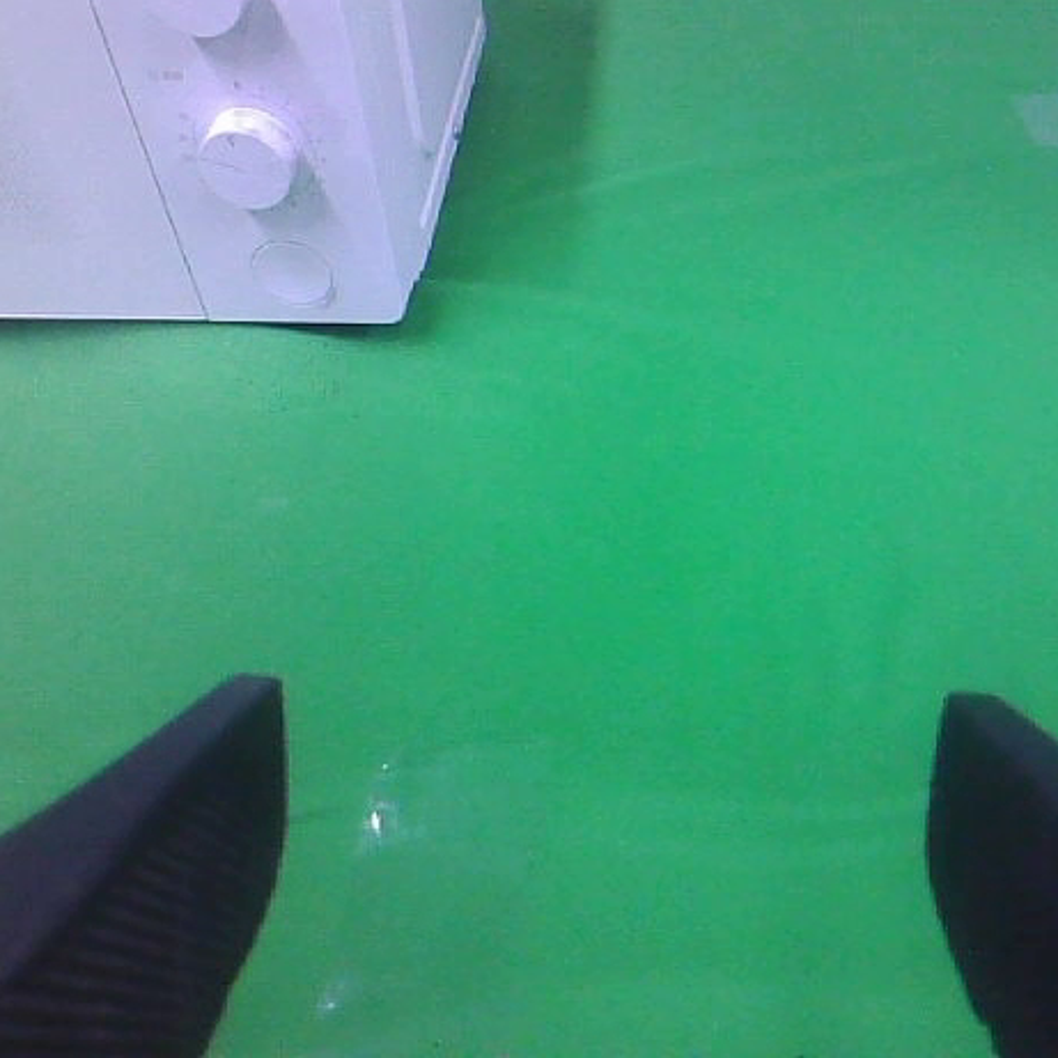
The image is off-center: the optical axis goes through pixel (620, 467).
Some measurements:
Question: Measured from the camera, what are the coordinates of the round button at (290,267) along x right, y down, z forward? Please use centimeters.
Answer: (-14.5, -8.6, 50.4)

